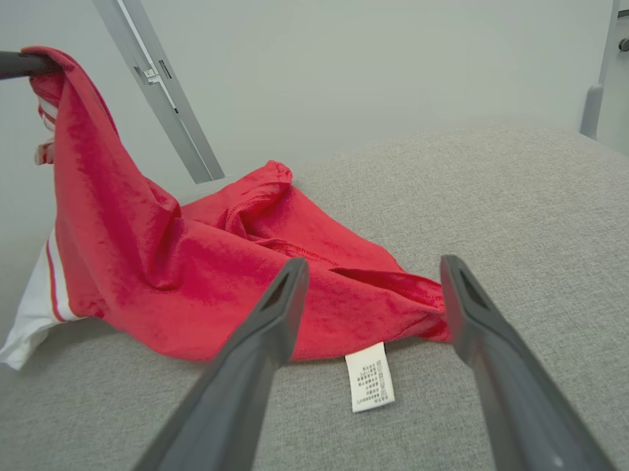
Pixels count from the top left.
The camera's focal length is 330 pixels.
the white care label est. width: 2.3 centimeters
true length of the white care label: 3.2 centimeters
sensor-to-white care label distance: 18.5 centimeters
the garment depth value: 23.9 centimeters
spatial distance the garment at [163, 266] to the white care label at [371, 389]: 17.3 centimeters
